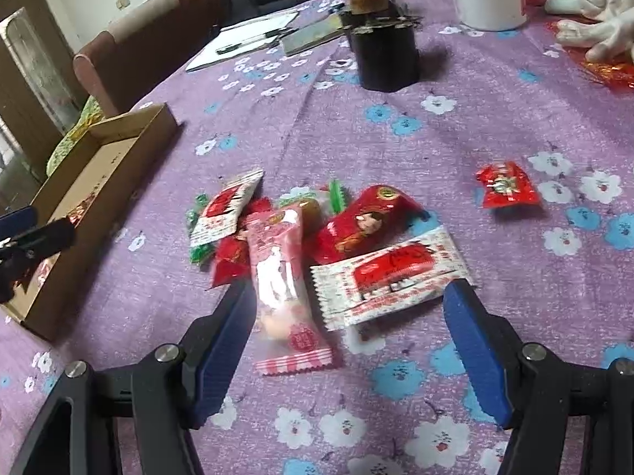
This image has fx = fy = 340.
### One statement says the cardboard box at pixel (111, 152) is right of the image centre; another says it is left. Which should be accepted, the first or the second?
The second.

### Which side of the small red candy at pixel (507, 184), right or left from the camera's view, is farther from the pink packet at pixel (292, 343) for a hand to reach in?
Right.

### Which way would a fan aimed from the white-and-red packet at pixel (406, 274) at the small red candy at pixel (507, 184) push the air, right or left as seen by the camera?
Right.

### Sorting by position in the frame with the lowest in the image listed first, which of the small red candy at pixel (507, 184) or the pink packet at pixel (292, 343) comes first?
The pink packet.

